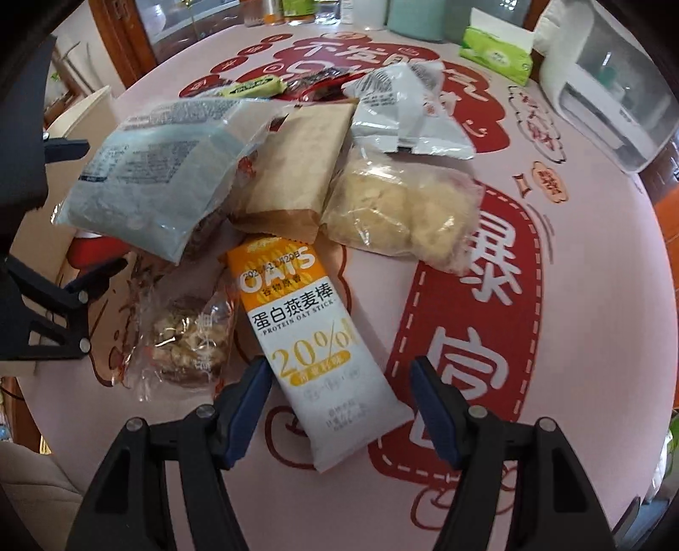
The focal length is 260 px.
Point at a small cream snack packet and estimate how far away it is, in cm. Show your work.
Location: (343, 400)
Opposite edges: (270, 365), (350, 317)
Apparent size = √((350 - 270)² + (365 - 317)²) = 93 px
True size ≈ 4.2 cm
Depth = focal length · true size / apparent size = 260 · 4.2 / 93 = 11.7 cm
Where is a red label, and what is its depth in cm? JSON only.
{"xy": [475, 326], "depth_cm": 13.8}
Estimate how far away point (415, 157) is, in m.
0.177
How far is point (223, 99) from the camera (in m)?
0.119
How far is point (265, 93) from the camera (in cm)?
19.1
